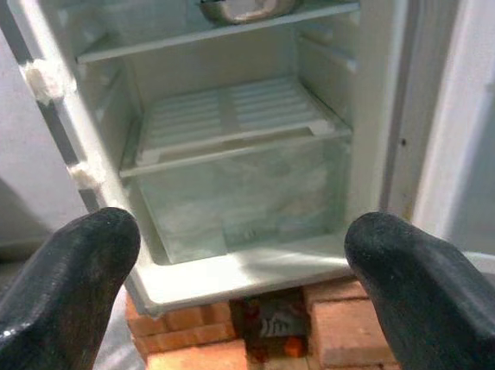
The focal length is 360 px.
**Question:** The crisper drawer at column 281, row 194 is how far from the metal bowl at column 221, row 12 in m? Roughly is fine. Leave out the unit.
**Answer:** 0.32

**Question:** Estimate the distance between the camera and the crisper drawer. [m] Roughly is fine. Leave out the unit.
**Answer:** 0.65

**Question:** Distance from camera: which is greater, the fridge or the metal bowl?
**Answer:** fridge

